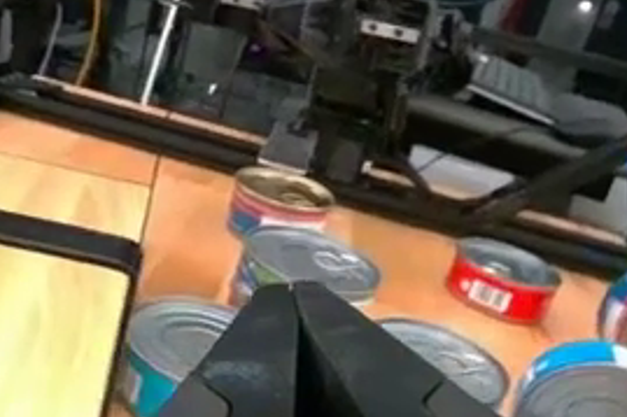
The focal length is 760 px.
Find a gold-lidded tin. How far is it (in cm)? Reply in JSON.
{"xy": [280, 199], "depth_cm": 61.6}
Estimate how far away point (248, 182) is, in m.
0.626
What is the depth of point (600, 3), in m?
2.808
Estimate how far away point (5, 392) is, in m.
0.304
